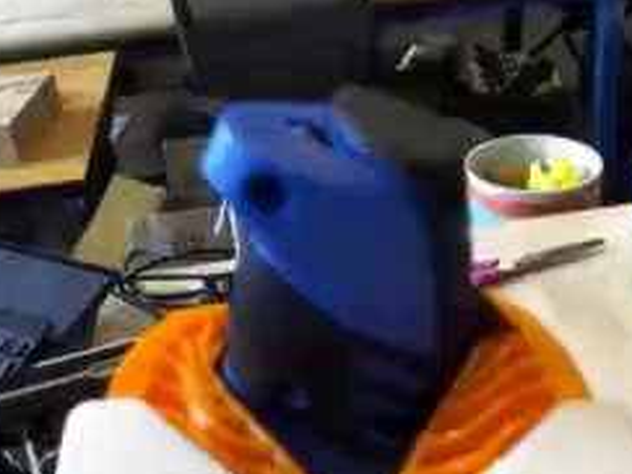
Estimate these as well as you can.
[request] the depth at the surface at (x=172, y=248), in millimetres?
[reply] 1072 millimetres
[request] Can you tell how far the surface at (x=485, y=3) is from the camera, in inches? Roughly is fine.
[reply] 96 inches
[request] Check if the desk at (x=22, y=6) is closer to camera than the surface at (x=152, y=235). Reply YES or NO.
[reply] NO
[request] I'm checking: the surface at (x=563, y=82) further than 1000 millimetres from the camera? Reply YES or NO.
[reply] YES
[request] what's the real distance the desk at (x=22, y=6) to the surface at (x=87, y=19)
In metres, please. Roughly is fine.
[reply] 0.32 metres
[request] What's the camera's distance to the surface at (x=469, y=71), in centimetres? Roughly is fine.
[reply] 305 centimetres
